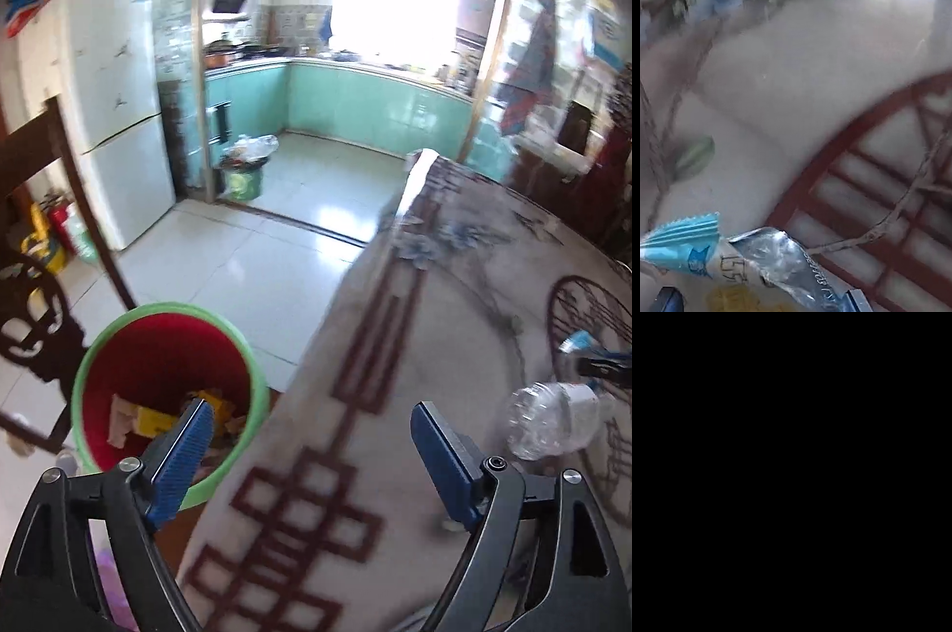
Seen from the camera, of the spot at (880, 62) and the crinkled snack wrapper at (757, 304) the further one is the spot at (880, 62).
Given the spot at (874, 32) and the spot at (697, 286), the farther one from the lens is the spot at (874, 32).
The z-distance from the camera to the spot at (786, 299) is ten centimetres.
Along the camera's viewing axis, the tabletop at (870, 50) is twenty-two centimetres out.
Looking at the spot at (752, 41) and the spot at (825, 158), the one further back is the spot at (752, 41).
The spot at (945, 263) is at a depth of fifteen centimetres.
